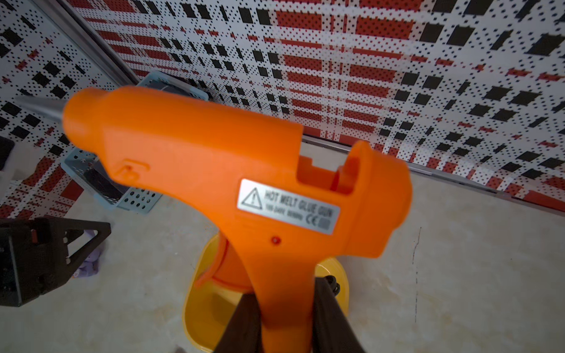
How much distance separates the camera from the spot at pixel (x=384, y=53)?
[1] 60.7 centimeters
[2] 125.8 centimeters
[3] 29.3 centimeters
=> [3]
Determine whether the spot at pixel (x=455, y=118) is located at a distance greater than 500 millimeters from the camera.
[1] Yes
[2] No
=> [2]
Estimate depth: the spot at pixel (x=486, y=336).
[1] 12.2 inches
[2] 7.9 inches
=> [1]
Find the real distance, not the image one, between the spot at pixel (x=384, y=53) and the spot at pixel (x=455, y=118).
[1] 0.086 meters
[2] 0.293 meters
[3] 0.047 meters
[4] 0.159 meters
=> [4]
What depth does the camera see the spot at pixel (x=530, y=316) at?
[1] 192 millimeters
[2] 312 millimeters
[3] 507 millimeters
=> [2]
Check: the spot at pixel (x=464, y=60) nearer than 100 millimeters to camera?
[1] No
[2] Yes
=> [1]
